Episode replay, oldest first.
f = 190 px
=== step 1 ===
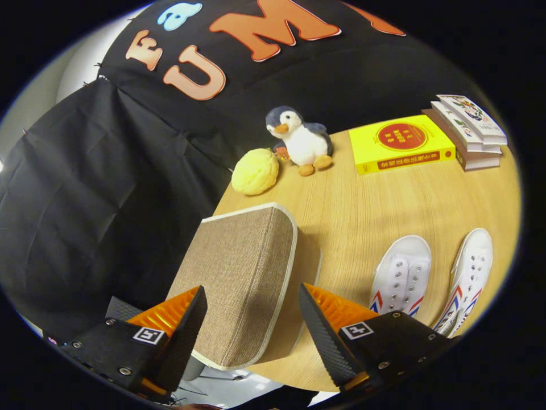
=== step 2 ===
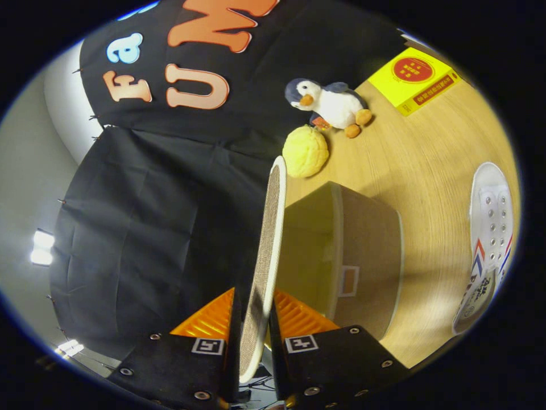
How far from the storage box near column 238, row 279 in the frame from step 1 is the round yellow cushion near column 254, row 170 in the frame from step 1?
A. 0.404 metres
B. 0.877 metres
A

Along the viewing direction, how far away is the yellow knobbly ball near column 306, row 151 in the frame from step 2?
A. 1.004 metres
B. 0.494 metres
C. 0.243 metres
B

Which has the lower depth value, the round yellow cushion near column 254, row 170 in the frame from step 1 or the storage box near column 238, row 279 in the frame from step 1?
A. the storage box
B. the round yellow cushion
A

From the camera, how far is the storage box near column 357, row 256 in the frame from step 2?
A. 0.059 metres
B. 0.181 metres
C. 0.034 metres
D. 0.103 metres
B

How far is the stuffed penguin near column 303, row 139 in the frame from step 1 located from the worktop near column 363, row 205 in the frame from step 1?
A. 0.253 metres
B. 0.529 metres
A

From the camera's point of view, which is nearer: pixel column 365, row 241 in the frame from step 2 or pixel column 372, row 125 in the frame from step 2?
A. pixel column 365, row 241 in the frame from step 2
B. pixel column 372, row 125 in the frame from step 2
A

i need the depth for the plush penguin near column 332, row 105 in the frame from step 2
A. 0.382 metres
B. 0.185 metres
A

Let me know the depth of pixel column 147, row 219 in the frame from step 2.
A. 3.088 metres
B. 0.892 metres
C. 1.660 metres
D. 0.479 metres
B

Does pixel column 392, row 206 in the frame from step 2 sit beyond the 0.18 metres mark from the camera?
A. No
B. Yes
B

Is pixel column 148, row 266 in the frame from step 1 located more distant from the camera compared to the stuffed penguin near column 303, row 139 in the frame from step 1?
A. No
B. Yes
B

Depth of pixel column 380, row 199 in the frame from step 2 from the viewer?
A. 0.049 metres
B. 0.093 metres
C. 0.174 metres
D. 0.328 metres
D

